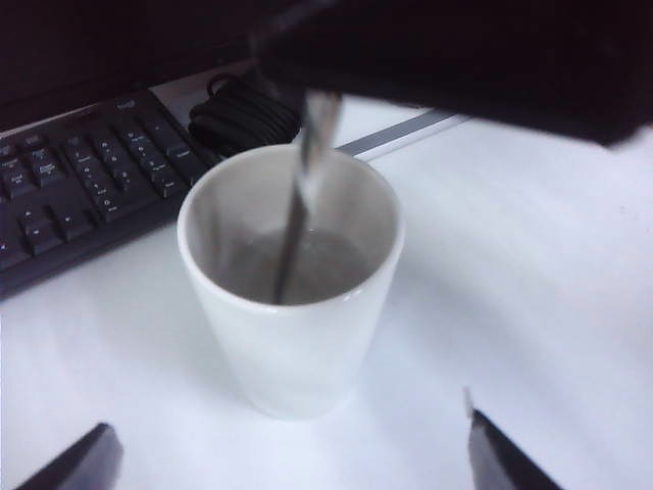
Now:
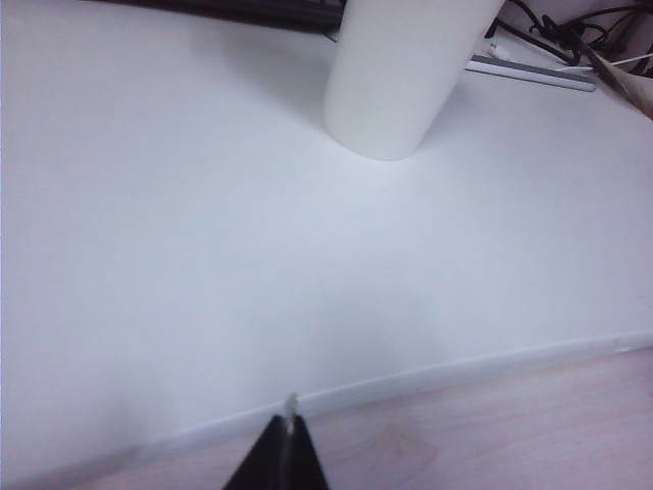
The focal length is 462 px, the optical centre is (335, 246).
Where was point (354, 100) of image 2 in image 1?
[259, 395]
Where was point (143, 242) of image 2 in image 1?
out of view
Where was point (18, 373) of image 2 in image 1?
out of view
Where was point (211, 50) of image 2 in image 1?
[81, 335]
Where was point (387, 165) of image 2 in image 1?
[327, 417]
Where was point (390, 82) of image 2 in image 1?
[290, 390]
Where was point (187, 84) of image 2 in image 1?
[67, 426]
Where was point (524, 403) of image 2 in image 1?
out of view
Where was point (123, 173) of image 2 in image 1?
out of view
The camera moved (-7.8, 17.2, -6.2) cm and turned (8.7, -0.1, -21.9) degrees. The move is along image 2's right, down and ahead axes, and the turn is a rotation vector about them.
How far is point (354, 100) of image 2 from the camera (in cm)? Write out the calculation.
In image 1: (259, 395)
Lens distortion: small
With the camera's turn undone = (259, 395) rotated by (-8.7, 0.1, 21.9) degrees = (189, 433)
Shift in y = 433 - 100 = 333 px
Pixels from centre = 433 - 246 = 187 px
Depth = (focal length * move down - pixels from centre * move ahead) / shift = (462 * 17.2 - 187 * (-6.2)) / 333 = (7946.4 - (-1159.4)) / 333 = 9105.8 / 333 = 27.3 cm
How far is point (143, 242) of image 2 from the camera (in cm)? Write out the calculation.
In image 1: out of view, so can't triangulate
Depth by eye ≈ 20.0 cm
